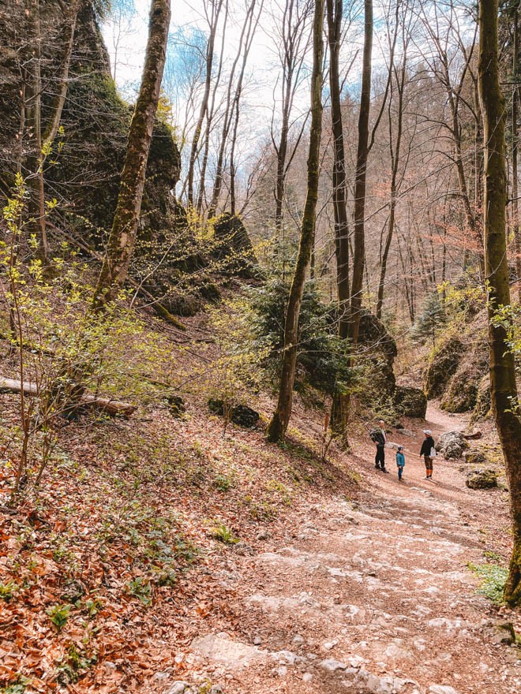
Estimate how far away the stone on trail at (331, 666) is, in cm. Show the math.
Edge pixels: (319, 663), (346, 668)
Physical size ≈ 20.6 cm
Apparent size = √((346 − 319)² + (668 − 663)²) = 27 px
Focal length ≈ 370 px
Distance = focal length × physical size / apparent size = 370 × 20.6 / 27 = 282.3 cm
